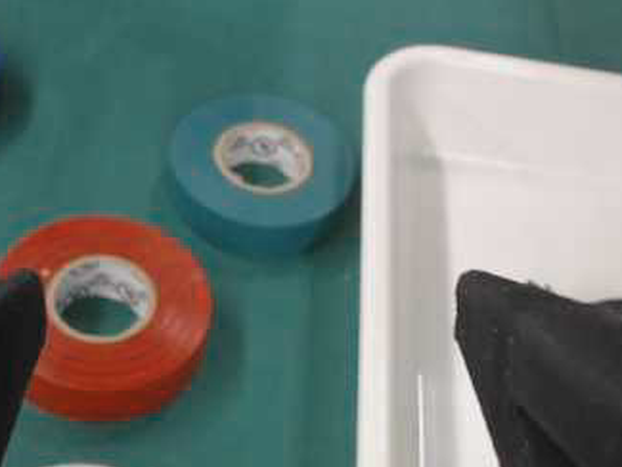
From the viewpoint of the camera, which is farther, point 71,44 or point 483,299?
point 71,44

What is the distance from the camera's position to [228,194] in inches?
17.30

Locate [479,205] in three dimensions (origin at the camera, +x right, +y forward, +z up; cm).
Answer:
(6.5, 48.1, 1.1)

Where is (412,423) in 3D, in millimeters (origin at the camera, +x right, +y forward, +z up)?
(33, 404, -62)

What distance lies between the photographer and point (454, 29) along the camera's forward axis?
0.554 meters

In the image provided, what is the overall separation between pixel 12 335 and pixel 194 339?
25.4 cm

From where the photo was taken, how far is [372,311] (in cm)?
38.1

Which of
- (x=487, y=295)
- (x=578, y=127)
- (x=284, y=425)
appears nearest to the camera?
(x=487, y=295)

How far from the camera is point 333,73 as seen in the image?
1.704ft

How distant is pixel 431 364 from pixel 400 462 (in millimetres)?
48

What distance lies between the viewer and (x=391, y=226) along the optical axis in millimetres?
410

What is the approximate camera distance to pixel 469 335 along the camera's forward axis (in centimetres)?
15.2

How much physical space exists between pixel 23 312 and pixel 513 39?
17.37 inches

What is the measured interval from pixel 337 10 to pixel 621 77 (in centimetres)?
13.0

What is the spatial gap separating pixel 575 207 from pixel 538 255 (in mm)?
33

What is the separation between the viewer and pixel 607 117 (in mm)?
489

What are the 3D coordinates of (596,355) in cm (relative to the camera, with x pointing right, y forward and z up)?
(2.6, 11.3, -1.1)

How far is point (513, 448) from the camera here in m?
0.136

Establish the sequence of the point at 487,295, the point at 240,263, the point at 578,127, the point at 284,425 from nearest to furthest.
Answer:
the point at 487,295
the point at 284,425
the point at 240,263
the point at 578,127

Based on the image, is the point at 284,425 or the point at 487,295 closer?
the point at 487,295

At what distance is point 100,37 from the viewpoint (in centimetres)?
50.9

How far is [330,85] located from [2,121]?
0.440ft
